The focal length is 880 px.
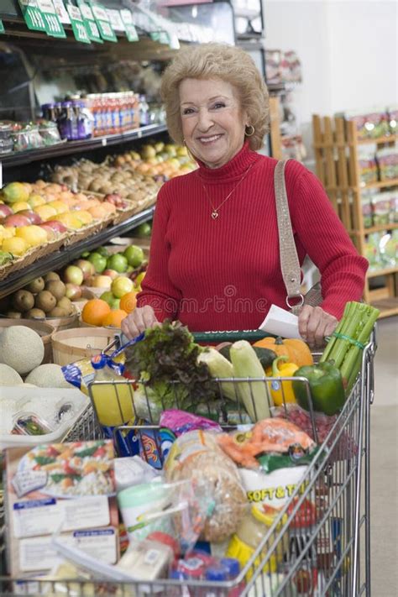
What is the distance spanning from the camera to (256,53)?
670cm

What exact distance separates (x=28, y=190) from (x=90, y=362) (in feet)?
7.35

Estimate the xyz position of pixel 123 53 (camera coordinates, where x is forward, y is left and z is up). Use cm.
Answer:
(573, 49, 160)

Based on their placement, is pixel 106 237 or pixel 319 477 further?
pixel 106 237

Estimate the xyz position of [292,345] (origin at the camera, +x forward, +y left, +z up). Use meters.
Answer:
(1.95, -0.21, -0.10)

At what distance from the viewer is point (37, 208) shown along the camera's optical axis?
4129mm

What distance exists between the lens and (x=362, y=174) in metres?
7.34

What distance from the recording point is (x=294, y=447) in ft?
5.08

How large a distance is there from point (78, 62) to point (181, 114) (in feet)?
10.4

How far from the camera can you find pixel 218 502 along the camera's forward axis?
145cm

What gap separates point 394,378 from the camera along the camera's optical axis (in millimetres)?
5848

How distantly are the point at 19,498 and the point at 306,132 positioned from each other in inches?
284

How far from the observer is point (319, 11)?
26.6ft

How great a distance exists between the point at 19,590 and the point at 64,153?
2983mm

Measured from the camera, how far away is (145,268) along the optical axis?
502cm

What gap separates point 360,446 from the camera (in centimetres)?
176

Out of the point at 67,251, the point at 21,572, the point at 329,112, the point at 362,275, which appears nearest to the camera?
the point at 21,572

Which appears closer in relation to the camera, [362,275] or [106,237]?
[362,275]

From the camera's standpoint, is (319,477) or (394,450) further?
(394,450)

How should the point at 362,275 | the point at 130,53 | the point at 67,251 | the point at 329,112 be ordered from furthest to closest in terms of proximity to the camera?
the point at 329,112 > the point at 130,53 > the point at 67,251 > the point at 362,275

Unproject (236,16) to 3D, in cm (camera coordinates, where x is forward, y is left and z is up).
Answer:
(671, -29, 216)

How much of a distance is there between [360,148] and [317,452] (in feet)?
22.2

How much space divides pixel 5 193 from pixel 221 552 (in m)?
3.05
